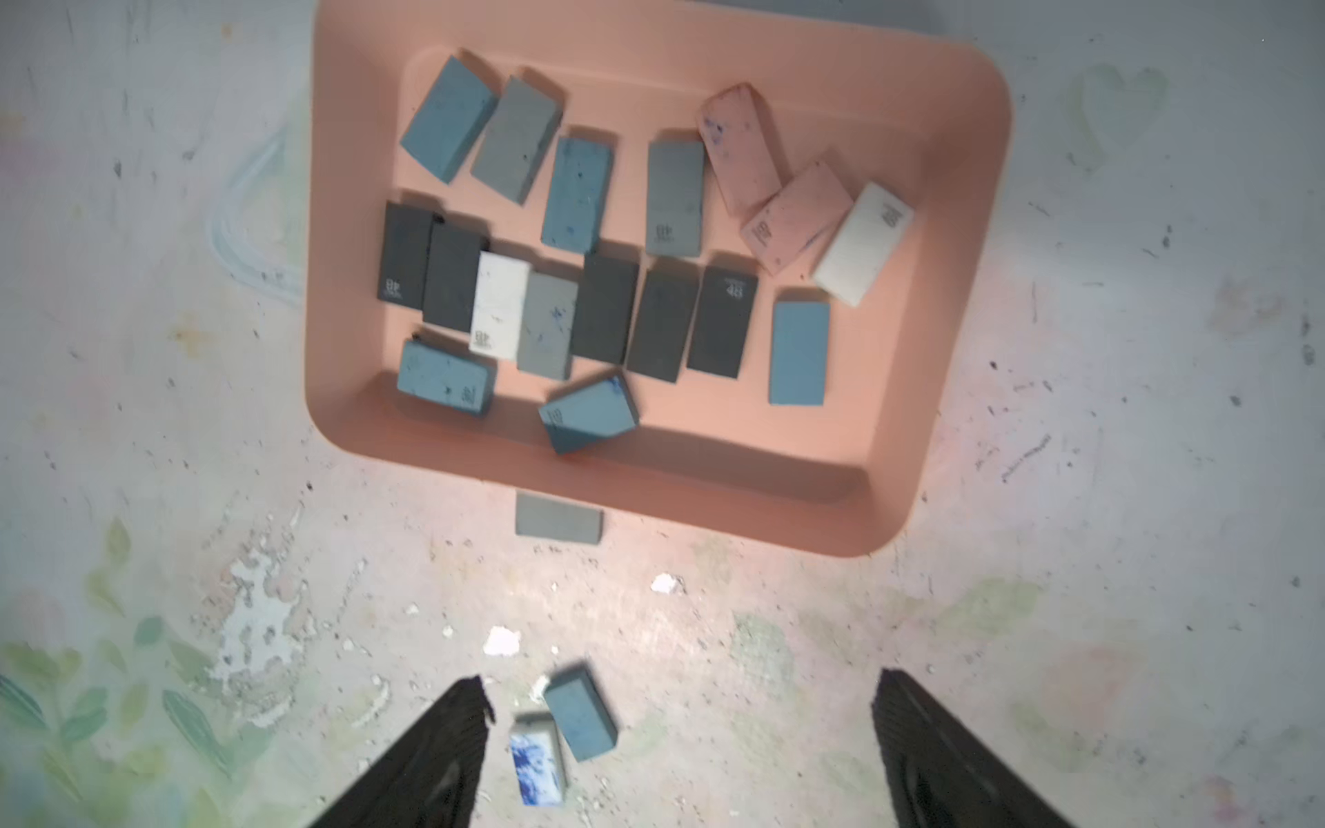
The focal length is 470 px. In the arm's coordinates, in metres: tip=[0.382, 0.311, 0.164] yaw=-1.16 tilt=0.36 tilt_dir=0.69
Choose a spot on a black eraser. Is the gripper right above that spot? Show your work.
Black eraser: at (729, 288)
Spot straight below the gripper: (695, 510)
Gap right in the image ≈ 0.014 m
Gap up in the image ≈ 0.094 m
Image right, in the arm's axes = (cos(yaw), sin(yaw)) = (cos(-1.16), sin(-1.16)) = (0.399, -0.917)
Image up, in the arm's axes = (-sin(yaw), cos(yaw)) = (0.917, 0.399)
Move = gap right × image right + gap up × image up = 0.014 × (0.399, -0.917) + 0.094 × (0.917, 0.399) = (0.092, 0.025) m
Goal = tip + move = (0.382, 0.311) + (0.092, 0.025) = (0.474, 0.336) m
Distance to move = √(0.092² + 0.025²) = 0.095 m
Lined up (within 0.02 m)? 0.095 ≥ 0.02, so no
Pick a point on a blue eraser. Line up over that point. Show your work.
Blue eraser: at (457, 107)
Spot straight below the gripper: (695, 510)
Gap right in the image ≈ -0.114 m
Gap up in the image ≈ 0.172 m
Image right, in the arm's axes = (cos(yaw), sin(yaw)) = (cos(-1.16), sin(-1.16)) = (0.399, -0.917)
Image up, in the arm's axes = (-sin(yaw), cos(yaw)) = (0.917, 0.399)
Move = gap right × image right + gap up × image up = -0.114 × (0.399, -0.917) + 0.172 × (0.917, 0.399) = (0.112, 0.173) m
Goal = tip + move = (0.382, 0.311) + (0.112, 0.173) = (0.494, 0.484) m
Distance to move = √(0.112² + 0.173²) = 0.206 m
Already lined up (within 0.02 m)? 0.206 ≥ 0.02, so no
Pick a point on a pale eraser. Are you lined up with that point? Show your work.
Pale eraser: at (504, 274)
Spot straight below the gripper: (695, 510)
Gap right in the image ≈ -0.094 m
Gap up in the image ≈ 0.101 m
Image right, in the arm's axes = (cos(yaw), sin(yaw)) = (cos(-1.16), sin(-1.16)) = (0.399, -0.917)
Image up, in the arm's axes = (-sin(yaw), cos(yaw)) = (0.917, 0.399)
Move = gap right × image right + gap up × image up = -0.094 × (0.399, -0.917) + 0.101 × (0.917, 0.399) = (0.055, 0.126) m
Goal = tip + move = (0.382, 0.311) + (0.055, 0.126) = (0.437, 0.437) m
Distance to move = √(0.055² + 0.126²) = 0.137 m
Lined up (within 0.02 m)? 0.137 ≥ 0.02, so no
